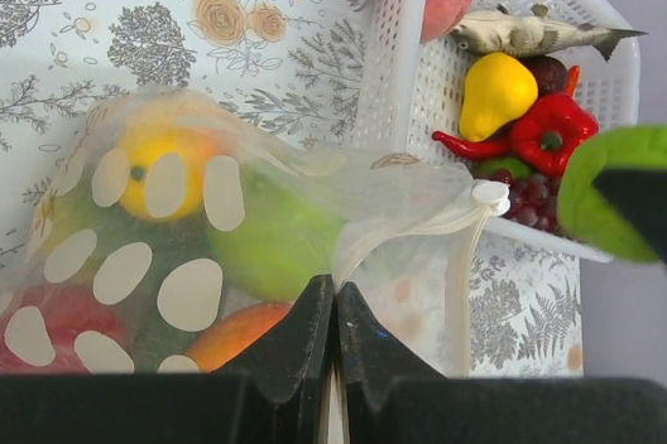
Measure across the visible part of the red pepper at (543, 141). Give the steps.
True size: about 7.0 cm
Opposite edges: (527, 162), (575, 103)
Apparent size = sqrt((575 - 527)^2 + (162 - 103)^2) = 76 px
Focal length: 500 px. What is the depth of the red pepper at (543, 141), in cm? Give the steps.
Distance = focal length * true size / apparent size = 500 * 7.0 / 76 = 46.1 cm
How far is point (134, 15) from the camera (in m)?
0.336
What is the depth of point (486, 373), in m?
0.572
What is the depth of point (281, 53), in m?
0.403
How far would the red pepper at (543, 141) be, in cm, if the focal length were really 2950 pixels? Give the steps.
Distance = focal length * true size / apparent size = 2950 * 7.0 / 76 = 271.7 cm
